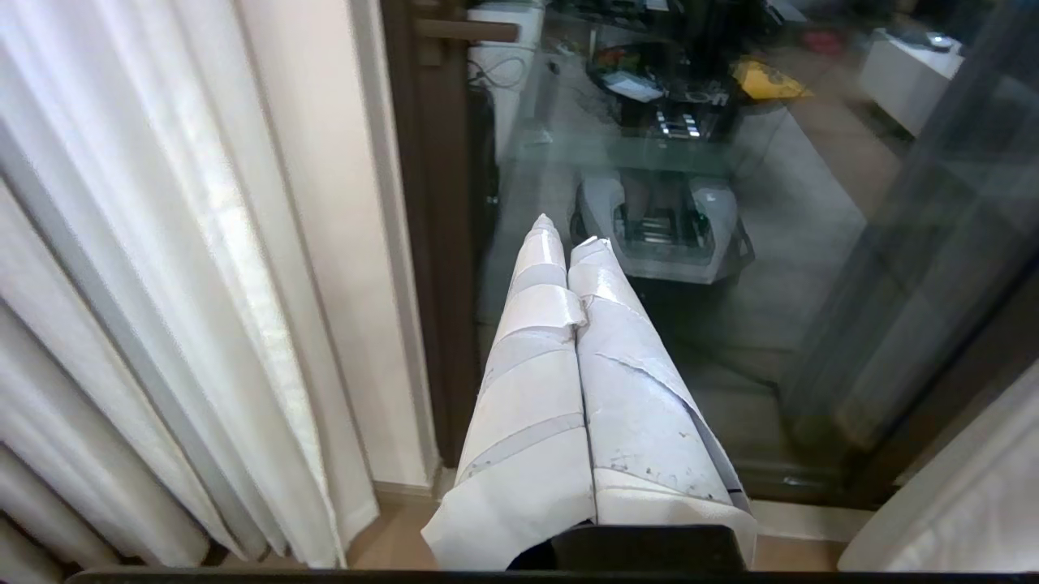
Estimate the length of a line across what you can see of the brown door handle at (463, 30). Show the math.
True size ≈ 11.7 cm
Edges: (415, 28), (518, 33)
Size in the image = √((518 − 415)² + (33 − 28)²) = 103 px
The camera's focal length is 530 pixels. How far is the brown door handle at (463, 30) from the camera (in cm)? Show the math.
Distance = focal length × true size / size in the image = 530 × 11.7 / 103 = 60.2 cm
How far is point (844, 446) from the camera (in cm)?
111.0
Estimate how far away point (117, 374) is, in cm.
65.3
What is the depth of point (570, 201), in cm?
76.5
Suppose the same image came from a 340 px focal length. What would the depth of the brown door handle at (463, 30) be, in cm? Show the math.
Distance = focal length × true size / size in the image = 340 × 11.7 / 103 = 38.6 cm
